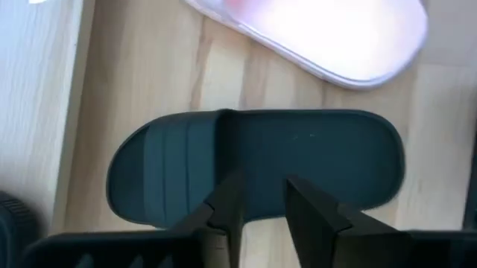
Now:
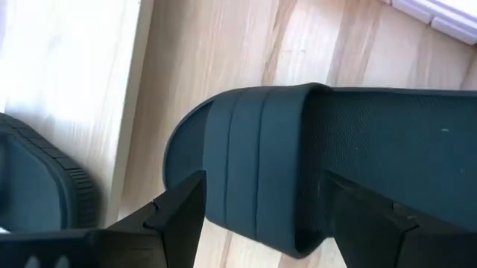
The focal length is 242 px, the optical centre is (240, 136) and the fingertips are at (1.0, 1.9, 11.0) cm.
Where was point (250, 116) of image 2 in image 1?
[179, 136]
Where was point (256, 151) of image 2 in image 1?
[186, 162]
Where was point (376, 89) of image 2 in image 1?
[266, 111]
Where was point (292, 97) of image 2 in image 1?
[209, 119]
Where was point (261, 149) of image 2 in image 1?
[190, 160]
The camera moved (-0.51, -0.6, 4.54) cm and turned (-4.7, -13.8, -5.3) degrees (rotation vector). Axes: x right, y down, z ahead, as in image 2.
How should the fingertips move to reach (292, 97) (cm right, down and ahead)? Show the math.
Match in image 1: (209, 119)
Lens distortion: small
Without the rotation = (209, 119) rotated by (4.7, 13.8, 5.3) degrees = (270, 99)
Disparity in x = 270 - 292 = -22 px
Pixels from centre = 270 - 240 = 30 px
Depth = (focal length · move right - pixels from centre · move ahead) / disparity = (242 · (-0.51) - 30 · 4.54) / (-22) = (-123.42 - 136.2) / (-22) = -259.62 / (-22) = 11.8 cm
Right of the camera = (x - centre x) · depth / focal length = (292 - 240) · 11.8 / 242 = 2.5 cm
Down from the camera = (y - centre y) · depth / focal length = (97 - 136) · 11.8 / 242 = -1.9 cm
Offset = (right, down, depth) - fingertips = (2.5, -1.9, 11.8) - (1.0, 1.9, 11.0) = (1.5, -3.8, 0.8) cm
Would closing now pinch that exact spot? no
